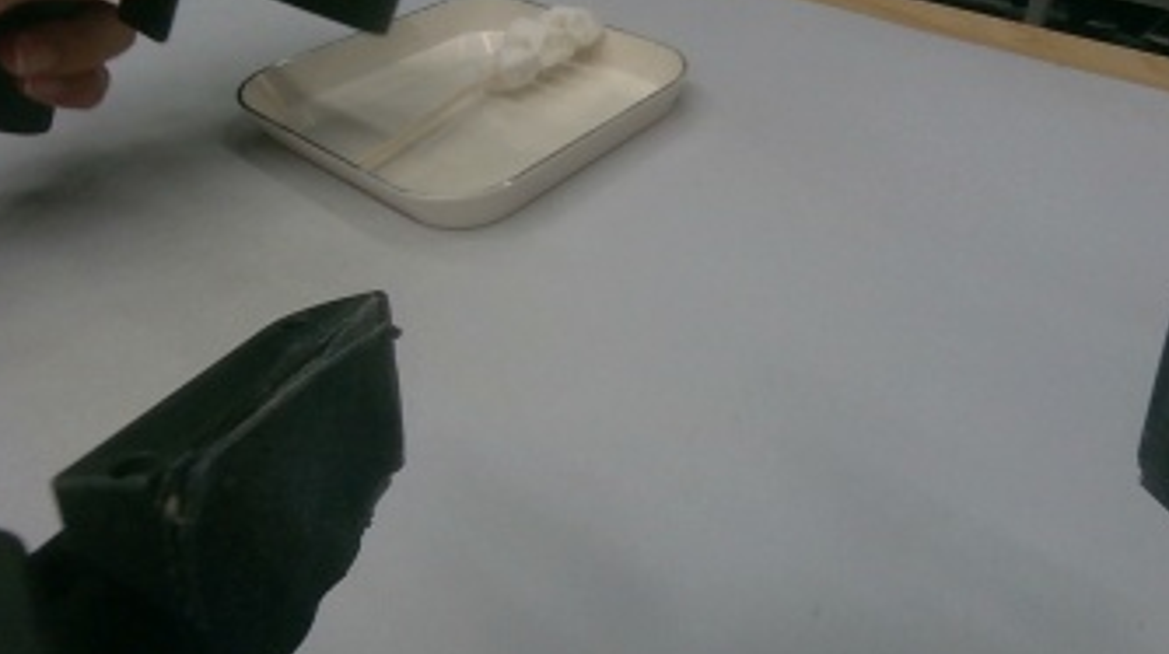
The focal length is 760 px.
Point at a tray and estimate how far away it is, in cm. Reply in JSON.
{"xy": [453, 148], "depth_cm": 31.3}
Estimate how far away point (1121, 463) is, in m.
0.20
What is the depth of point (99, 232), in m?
0.27
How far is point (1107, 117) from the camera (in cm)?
34.1
